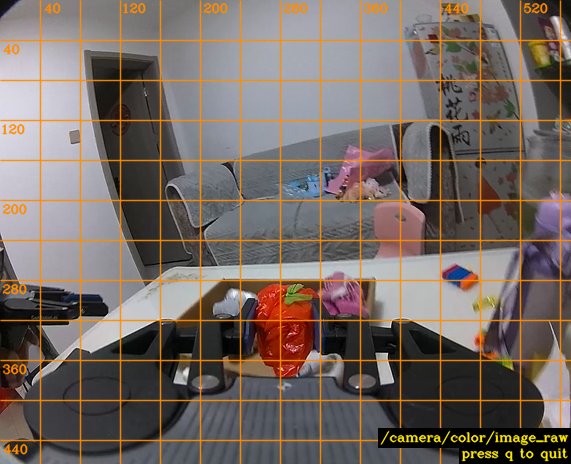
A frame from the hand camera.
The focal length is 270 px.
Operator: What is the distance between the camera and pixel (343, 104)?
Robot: Estimated at 157cm.
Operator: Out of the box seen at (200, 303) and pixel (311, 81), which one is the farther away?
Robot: Probably pixel (311, 81).
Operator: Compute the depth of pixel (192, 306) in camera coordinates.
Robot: 48cm.
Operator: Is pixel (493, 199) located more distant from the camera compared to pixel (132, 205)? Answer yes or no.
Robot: no
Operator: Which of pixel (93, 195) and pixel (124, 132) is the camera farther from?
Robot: It's pixel (124, 132).
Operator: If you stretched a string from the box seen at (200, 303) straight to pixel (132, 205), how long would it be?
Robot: Best guess: 235cm.
